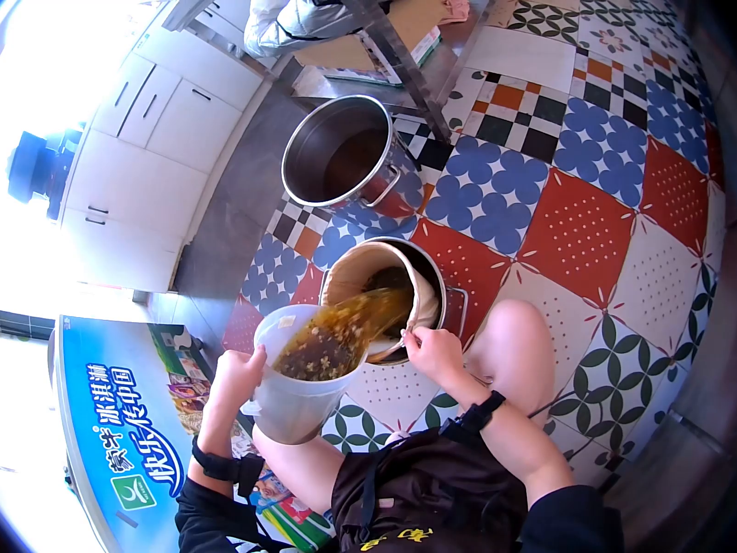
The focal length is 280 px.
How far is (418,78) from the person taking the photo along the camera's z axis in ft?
1.682

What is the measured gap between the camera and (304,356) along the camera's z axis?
0.533 m

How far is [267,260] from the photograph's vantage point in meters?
1.121

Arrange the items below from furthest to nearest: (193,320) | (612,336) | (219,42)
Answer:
(193,320), (219,42), (612,336)

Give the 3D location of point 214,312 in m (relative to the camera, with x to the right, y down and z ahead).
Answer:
(-0.789, 0.190, 1.290)

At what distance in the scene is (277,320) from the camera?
0.482 meters

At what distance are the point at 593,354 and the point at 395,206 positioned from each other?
0.718 meters

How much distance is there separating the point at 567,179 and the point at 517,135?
0.670 feet

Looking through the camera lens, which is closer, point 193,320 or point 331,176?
point 331,176

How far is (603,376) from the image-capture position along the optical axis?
514mm

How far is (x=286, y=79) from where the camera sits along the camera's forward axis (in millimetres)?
1295

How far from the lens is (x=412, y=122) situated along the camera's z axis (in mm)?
874

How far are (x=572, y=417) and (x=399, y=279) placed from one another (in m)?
0.618

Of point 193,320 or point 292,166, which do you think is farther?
point 193,320

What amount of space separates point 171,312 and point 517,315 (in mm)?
2014

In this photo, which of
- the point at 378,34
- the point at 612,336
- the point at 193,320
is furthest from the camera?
the point at 193,320

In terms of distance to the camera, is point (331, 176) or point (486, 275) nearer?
point (486, 275)

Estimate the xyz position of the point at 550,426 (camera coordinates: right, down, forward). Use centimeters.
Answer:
(48.4, 40.0, 55.3)

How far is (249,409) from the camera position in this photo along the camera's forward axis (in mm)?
425

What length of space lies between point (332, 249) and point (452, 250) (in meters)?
0.408

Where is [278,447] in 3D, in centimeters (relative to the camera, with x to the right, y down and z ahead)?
(-22.8, 44.7, 61.3)

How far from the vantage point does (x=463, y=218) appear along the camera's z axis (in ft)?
2.467

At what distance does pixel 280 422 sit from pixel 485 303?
56.7cm
